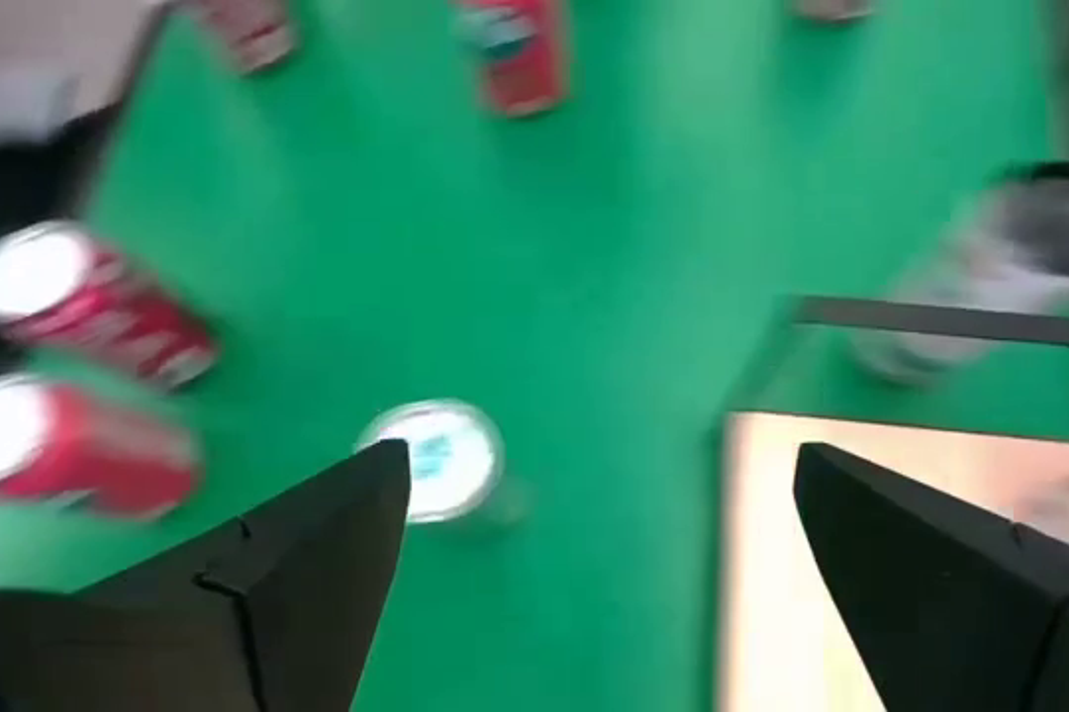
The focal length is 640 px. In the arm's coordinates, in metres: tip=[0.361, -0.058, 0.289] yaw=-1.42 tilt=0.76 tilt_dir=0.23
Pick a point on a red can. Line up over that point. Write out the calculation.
Red can: pixel (60, 293)
Where the gripper would land: (601, 583)
Error right in the image ~ -0.267 m
Error up in the image ~ 0.129 m
Image right, in the arm's axes = (cos(yaw), sin(yaw)) = (cos(-1.42), sin(-1.42)) = (0.150, -0.989)
Image up, in the arm's axes = (-sin(yaw), cos(yaw)) = (0.989, 0.150)
Move = error right * image right + error up * image up = -0.267 * (0.150, -0.989) + 0.129 * (0.989, 0.150) = (0.088, 0.283) m
Goal = tip + move = (0.361, -0.058) + (0.088, 0.283) = (0.449, 0.225) m
Distance to move = sqrt(0.088**2 + 0.283**2) = 0.296 m
Lined up before the move (within 0.02 m)? 0.296 >= 0.02, so no
